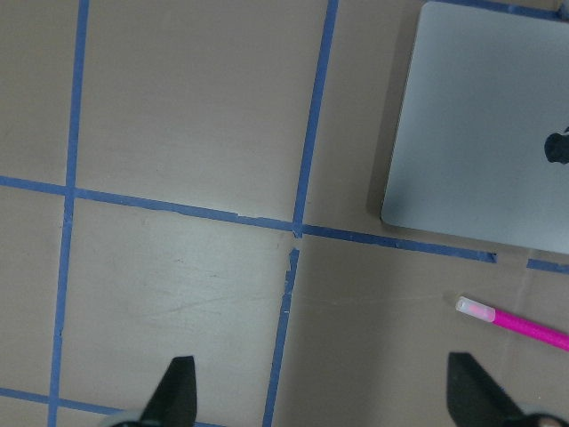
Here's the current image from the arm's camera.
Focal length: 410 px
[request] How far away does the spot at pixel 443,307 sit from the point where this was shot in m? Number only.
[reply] 0.434
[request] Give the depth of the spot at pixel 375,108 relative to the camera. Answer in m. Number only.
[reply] 0.408
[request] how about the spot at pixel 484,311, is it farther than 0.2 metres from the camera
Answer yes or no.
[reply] Yes.
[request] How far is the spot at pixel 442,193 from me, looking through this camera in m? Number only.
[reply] 0.408
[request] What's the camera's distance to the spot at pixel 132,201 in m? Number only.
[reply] 0.431
